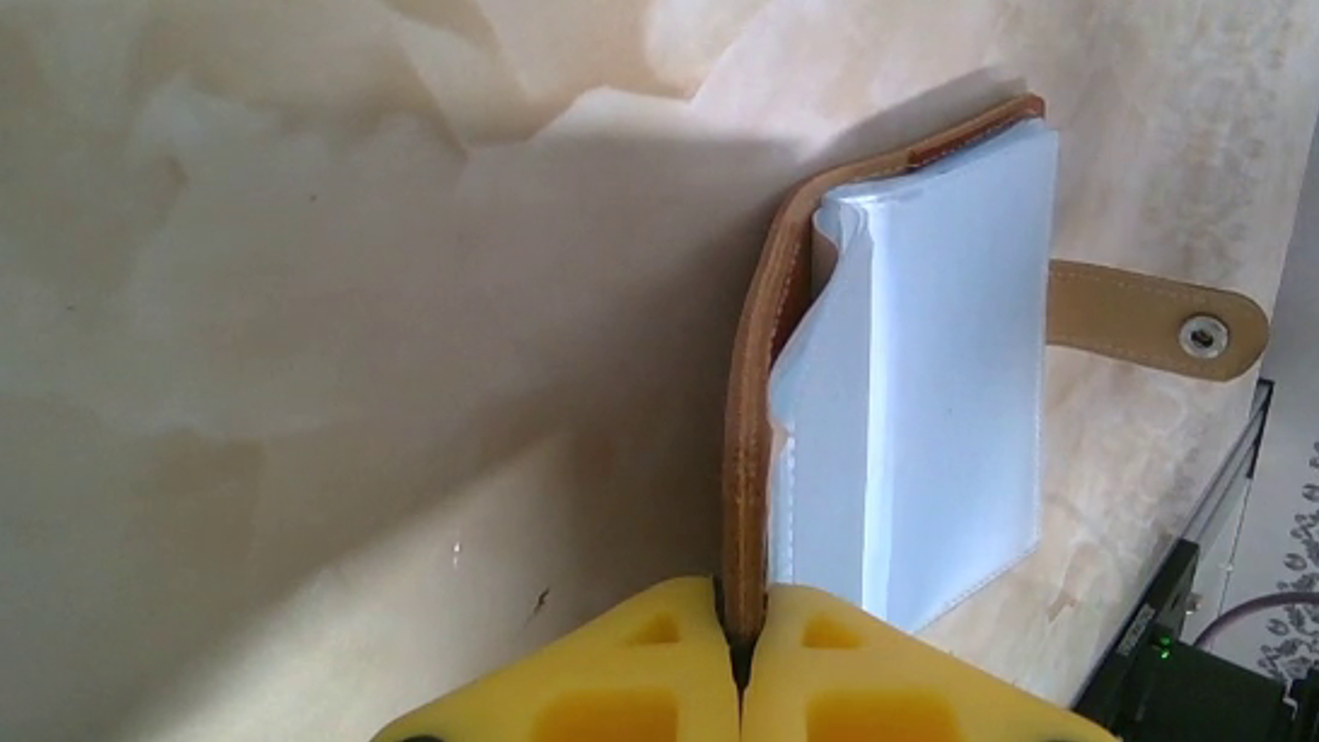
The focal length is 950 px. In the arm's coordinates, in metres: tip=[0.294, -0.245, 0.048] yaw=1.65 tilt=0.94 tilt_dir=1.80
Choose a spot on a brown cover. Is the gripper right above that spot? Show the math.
Brown cover: at (747, 404)
Where the gripper would land: (515, 523)
Error right in the picture ≈ 0.017 m
Error up in the picture ≈ 0.016 m
Picture right, in the arm's axes = (cos(yaw), sin(yaw)) = (cos(1.65), sin(1.65)) = (-0.079, 0.997)
Picture up, in the arm's axes = (-sin(yaw), cos(yaw)) = (-0.997, -0.079)
Move = error right × picture right + error up × picture up = 0.017 × (-0.079, 0.997) + 0.016 × (-0.997, -0.079) = (-0.017, 0.016) m
Target = tip + move = (0.294, -0.245) + (-0.017, 0.016) = (0.277, -0.229) m
Distance to move = √((-0.017)² + 0.016²) = 0.023 m
Lined up (within 0.02 m)? 0.023 ≥ 0.02, so no
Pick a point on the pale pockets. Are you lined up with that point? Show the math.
Pale pockets: at (933, 380)
Where the gripper would land: (515, 523)
Error right in the picture ≈ 0.075 m
Error up in the picture ≈ -0.004 m
Picture right, in the arm's axes = (cos(yaw), sin(yaw)) = (cos(1.65), sin(1.65)) = (-0.079, 0.997)
Picture up, in the arm's axes = (-sin(yaw), cos(yaw)) = (-0.997, -0.079)
Move = error right × picture right + error up × picture up = 0.075 × (-0.079, 0.997) + (-0.004) × (-0.997, -0.079) = (-0.002, 0.075) m
Target = tip + move = (0.294, -0.245) + (-0.002, 0.075) = (0.292, -0.170) m
Distance to move = √((-0.002)² + 0.075²) = 0.075 m
Lined up (within 0.02 m)? 0.075 ≥ 0.02, so no
